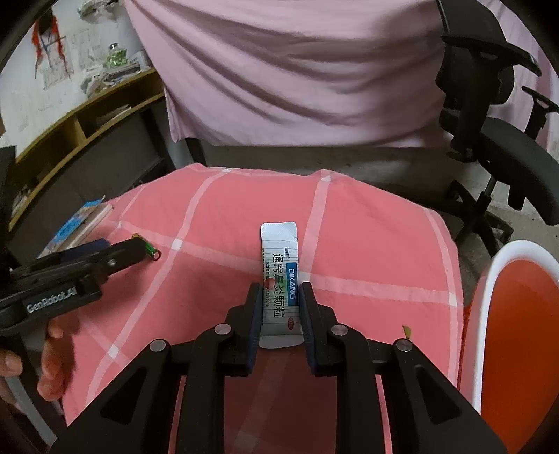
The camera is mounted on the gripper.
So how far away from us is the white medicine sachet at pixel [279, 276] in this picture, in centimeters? 12.7
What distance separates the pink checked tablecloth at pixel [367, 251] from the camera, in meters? 0.132
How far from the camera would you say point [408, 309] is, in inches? 4.1
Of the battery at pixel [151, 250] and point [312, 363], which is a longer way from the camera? battery at pixel [151, 250]
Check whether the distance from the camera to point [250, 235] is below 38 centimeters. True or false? True.
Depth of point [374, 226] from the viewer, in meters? 0.142
